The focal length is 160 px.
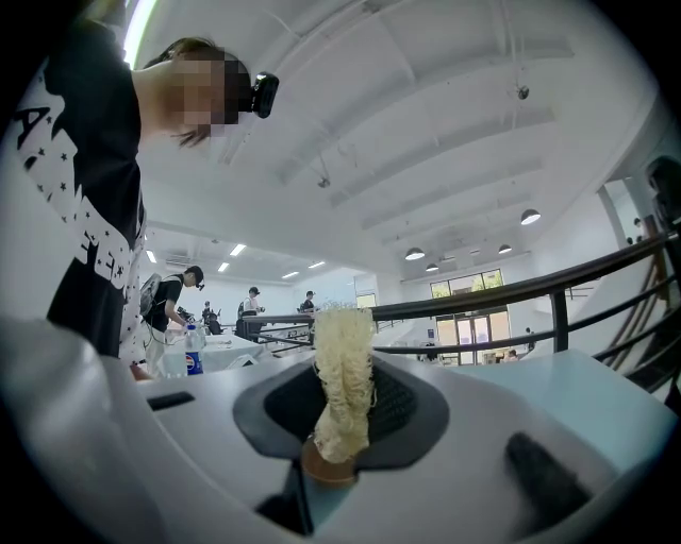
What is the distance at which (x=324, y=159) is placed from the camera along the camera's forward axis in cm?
265.0

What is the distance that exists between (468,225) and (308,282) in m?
6.280

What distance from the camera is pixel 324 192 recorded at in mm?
3543

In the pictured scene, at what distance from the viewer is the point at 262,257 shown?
5.106 m

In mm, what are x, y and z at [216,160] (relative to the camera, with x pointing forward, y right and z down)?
(1852, -1999, -1782)

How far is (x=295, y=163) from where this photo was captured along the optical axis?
2.561 metres

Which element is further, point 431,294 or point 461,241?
point 431,294

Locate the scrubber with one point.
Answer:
(343, 362)

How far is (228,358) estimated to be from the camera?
99.0 cm

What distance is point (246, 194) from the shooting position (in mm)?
2343

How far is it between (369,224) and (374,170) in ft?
6.477

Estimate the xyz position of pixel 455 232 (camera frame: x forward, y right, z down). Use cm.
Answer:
(504.2, 406.3, -149.1)

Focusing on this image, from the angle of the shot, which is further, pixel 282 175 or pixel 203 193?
pixel 282 175

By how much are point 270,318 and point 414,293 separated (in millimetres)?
6855

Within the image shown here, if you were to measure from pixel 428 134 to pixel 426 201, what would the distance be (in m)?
1.898

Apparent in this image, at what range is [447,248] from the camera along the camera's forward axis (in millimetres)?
5676

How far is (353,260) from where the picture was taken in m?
4.605

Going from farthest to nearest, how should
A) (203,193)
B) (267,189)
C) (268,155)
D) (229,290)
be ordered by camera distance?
1. (229,290)
2. (267,189)
3. (268,155)
4. (203,193)
